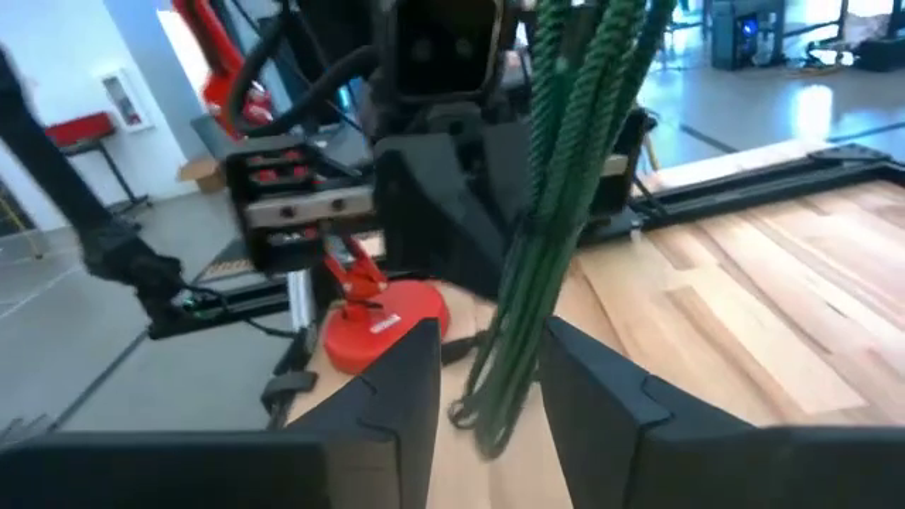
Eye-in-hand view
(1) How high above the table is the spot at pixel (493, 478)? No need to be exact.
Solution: It's 0 centimetres up.
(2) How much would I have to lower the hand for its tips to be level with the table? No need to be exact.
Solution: I'd estimate 24 centimetres.
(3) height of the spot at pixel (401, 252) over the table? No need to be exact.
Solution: It's 23 centimetres up.
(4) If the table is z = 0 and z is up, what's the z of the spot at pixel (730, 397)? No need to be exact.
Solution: It's 0 centimetres up.
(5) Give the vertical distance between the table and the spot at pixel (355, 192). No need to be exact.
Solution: Its height is 25 centimetres.
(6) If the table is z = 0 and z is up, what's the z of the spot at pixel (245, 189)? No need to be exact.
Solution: Its height is 27 centimetres.
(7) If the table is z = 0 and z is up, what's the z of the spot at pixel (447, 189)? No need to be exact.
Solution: Its height is 25 centimetres.
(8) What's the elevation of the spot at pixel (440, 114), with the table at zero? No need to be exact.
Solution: Its height is 27 centimetres.
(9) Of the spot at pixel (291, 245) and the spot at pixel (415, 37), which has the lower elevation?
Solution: It's the spot at pixel (291, 245).
